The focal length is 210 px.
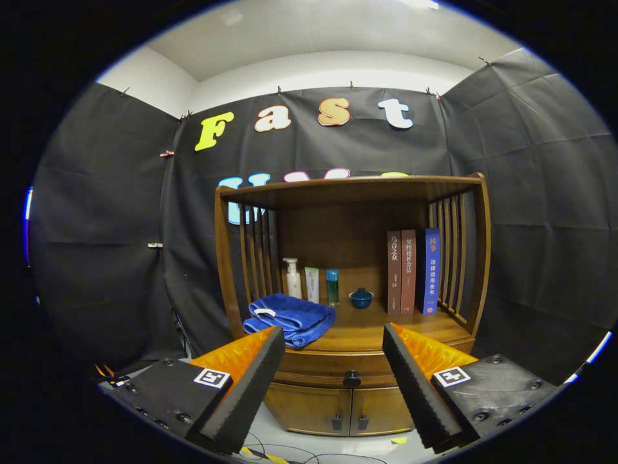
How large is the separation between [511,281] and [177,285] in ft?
5.92

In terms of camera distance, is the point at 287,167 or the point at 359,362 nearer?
the point at 359,362

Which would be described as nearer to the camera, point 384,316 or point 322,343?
point 322,343

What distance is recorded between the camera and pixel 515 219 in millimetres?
558

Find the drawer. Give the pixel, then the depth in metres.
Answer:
(337, 368), 0.350 metres

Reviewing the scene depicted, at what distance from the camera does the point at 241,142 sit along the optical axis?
1.21m

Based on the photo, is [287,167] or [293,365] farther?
[287,167]

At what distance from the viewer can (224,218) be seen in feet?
1.41

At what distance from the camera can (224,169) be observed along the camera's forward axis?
1.19 metres

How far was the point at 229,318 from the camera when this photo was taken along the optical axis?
0.40 meters

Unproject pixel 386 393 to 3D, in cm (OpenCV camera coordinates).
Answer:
(15.7, 41.4, 30.9)

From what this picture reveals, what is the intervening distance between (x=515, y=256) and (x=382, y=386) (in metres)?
0.78

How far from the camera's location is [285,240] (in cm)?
75.8

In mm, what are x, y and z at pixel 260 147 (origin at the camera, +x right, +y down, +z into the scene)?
(-315, -596, 1195)

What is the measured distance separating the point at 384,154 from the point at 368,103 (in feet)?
1.72

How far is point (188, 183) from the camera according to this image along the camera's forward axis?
1189 millimetres

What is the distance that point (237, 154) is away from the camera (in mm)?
1200

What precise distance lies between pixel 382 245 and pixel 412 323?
12.84 inches
